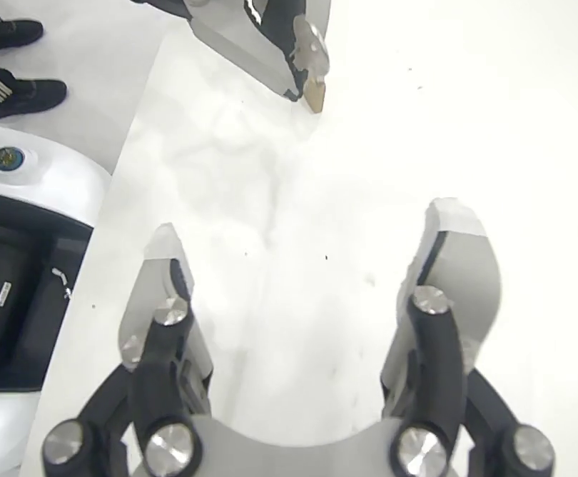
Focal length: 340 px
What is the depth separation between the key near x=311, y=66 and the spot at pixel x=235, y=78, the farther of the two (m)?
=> 0.179
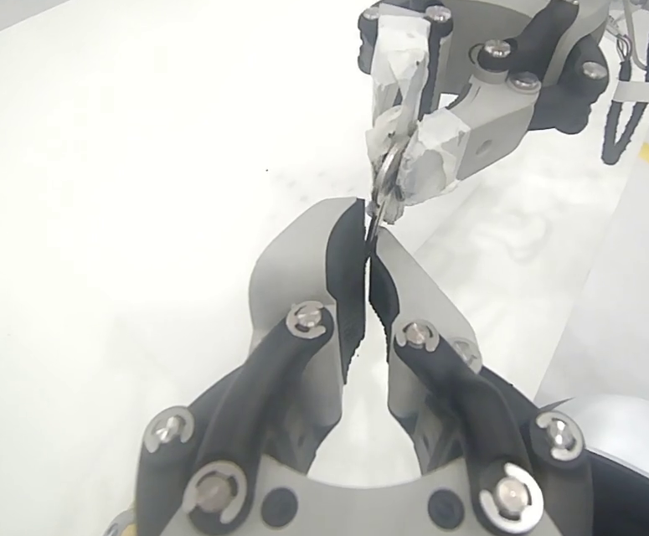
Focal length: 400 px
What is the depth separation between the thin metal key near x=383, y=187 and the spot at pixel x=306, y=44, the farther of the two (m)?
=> 0.316
